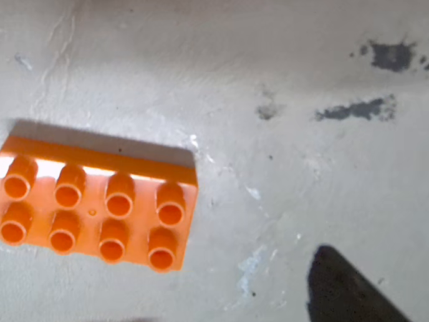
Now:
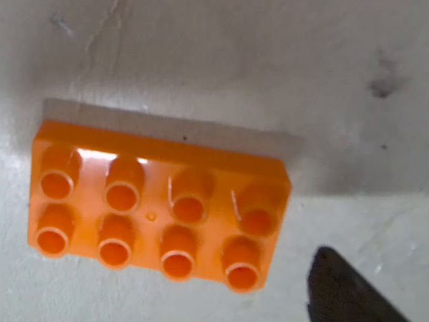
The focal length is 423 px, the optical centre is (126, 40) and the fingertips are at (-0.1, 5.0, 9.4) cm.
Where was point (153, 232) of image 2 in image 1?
[94, 225]
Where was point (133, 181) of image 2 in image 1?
[76, 183]
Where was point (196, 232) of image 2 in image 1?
[127, 224]
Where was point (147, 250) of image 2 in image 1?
[89, 239]
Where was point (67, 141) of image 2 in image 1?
[27, 153]
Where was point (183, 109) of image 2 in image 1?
[118, 128]
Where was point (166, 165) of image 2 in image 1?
[104, 171]
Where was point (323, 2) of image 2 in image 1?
[219, 48]
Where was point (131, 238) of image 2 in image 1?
[76, 229]
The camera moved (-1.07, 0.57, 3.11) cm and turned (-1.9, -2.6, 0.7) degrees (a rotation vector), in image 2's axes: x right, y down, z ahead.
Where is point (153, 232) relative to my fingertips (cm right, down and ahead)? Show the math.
In image 1: (94, 225)
Lens distortion: small
Corrected for the turn = (94, 225) rotated by (1.9, 2.6, -0.7) degrees = (116, 208)
Parallax in x = 116 − 153 = -37 px
Pixels from centre = 116 − 126 = -10 px
Depth = (focal length × move right − pixels from centre × move ahead) ÷ parallax = (423 × (-1.07) − (-10) × 3.11) ÷ (-37) = (-452.61 − (-31.1)) ÷ (-37) = -421.51 ÷ (-37) = 11.4 cm
Right of the camera ≈ 0.7 cm
Down from the camera ≈ 4.9 cm
Offset = (right, down, depth) − fingertips = (0.7, 4.9, 11.4) − (-0.1, 5.0, 9.4) = (0.8, -0.1, 2.0) cm
Between the fingers? no
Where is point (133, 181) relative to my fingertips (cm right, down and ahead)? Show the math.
In image 1: (76, 183)
Lens distortion: small
Corrected for the turn = (76, 183) rotated by (1.9, 2.6, -0.7) degrees = (97, 167)
Parallax in x = 97 − 133 = -36 px
Pixels from centre = 97 − 126 = -29 px
Depth = (focal length × move right − pixels from centre × move ahead) ÷ parallax = (423 × (-1.07) − (-29) × 3.11) ÷ (-36) = (-452.61 − (-90.19)) ÷ (-36) = -362.42 ÷ (-36) = 10.1 cm
Right of the camera ≈ 0.2 cm
Down from the camera ≈ 3.1 cm
Offset = (right, down, depth) − fingertips = (0.2, 3.1, 10.1) − (-0.1, 5.0, 9.4) = (0.3, -1.9, 0.7) cm
Between the fingers? maybe
